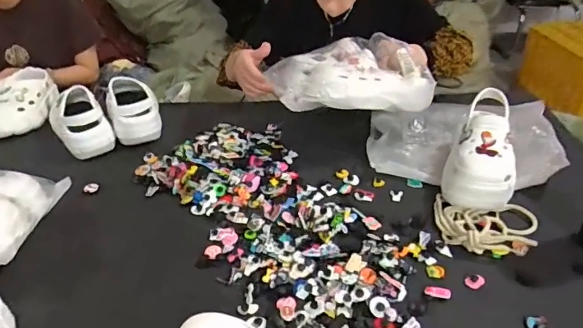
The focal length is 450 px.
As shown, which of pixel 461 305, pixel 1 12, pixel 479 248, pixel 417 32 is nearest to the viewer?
pixel 461 305

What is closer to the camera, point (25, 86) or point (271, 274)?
point (271, 274)

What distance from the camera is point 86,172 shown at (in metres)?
0.928

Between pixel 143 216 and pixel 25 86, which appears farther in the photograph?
pixel 25 86

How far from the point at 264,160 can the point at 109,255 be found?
0.350 m

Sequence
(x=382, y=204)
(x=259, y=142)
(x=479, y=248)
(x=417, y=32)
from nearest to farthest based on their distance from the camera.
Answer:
(x=479, y=248) → (x=382, y=204) → (x=259, y=142) → (x=417, y=32)

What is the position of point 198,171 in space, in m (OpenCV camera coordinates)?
(-0.180, 0.014, 0.871)

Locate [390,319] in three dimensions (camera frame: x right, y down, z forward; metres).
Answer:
(0.125, 0.196, 0.565)

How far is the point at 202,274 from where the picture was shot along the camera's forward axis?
0.670 m

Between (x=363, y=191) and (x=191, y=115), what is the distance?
0.481 meters

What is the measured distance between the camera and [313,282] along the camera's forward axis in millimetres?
616

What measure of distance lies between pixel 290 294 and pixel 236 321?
122mm

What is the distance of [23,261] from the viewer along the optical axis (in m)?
0.662

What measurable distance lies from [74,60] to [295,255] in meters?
1.108

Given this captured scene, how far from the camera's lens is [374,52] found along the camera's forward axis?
0.906 m

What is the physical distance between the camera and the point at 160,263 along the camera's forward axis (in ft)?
2.225

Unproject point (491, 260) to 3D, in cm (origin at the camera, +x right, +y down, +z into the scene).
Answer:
(28.8, 13.9, 64.3)

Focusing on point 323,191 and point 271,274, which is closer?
point 271,274

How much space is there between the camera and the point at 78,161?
0.966 metres

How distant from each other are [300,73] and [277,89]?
5.8cm

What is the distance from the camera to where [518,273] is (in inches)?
24.47

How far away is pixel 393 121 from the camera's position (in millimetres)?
1012

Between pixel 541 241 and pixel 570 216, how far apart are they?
68mm
